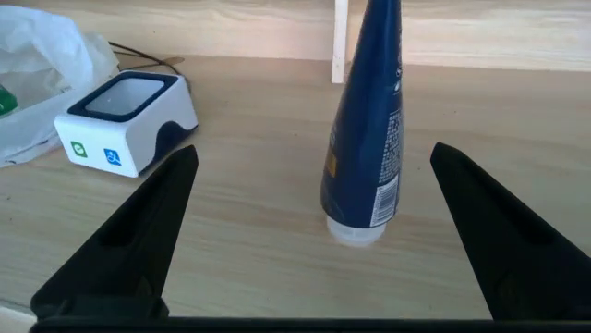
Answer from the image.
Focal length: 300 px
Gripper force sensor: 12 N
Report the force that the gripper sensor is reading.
The gripper force sensor reads 12 N.
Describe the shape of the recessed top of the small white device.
It is roughly rectangular with rounded corners.
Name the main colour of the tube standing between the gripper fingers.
The tube is dark blue.
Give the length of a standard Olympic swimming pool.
A standard Olympic swimming pool is 50 metres long.
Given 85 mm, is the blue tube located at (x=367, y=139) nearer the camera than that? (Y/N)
N.
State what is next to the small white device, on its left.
A crumpled plastic bag
